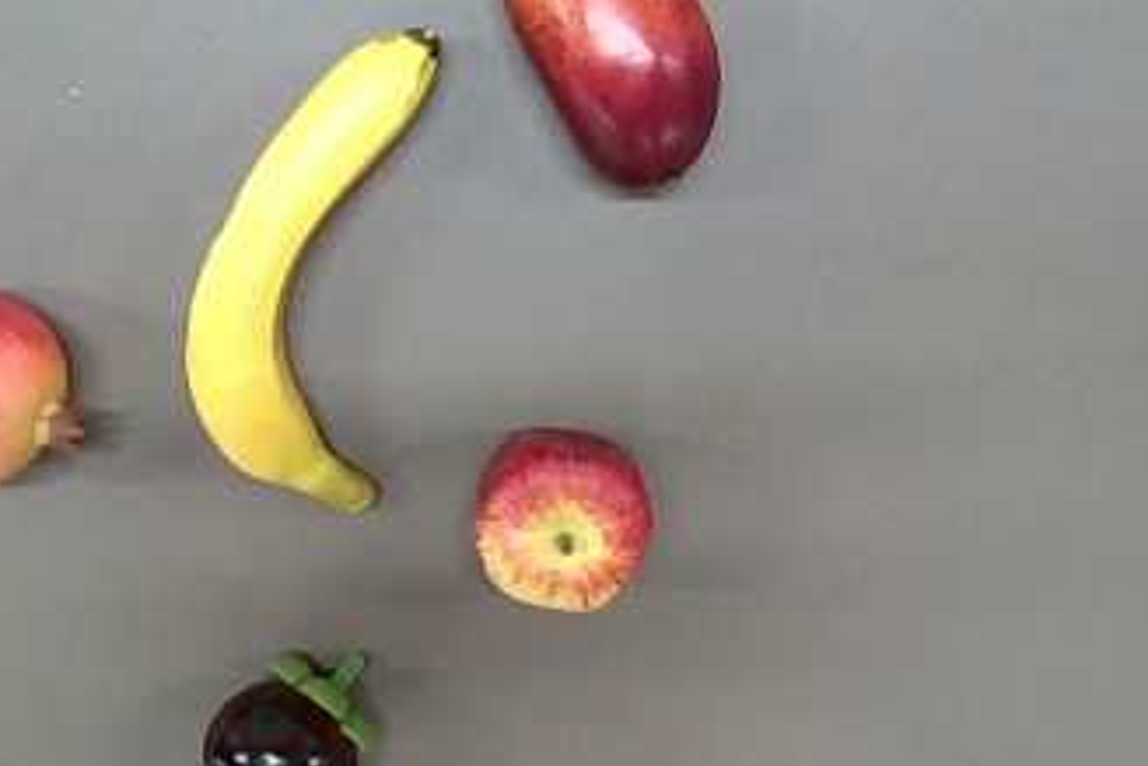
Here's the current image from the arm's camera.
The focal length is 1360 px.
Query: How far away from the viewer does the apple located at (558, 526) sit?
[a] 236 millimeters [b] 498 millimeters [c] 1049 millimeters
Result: [b]
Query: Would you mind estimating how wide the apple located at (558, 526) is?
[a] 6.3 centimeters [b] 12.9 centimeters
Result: [a]
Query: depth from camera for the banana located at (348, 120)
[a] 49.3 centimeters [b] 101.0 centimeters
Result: [a]
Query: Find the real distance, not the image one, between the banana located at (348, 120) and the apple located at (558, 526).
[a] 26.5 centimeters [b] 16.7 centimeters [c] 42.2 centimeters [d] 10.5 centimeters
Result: [b]
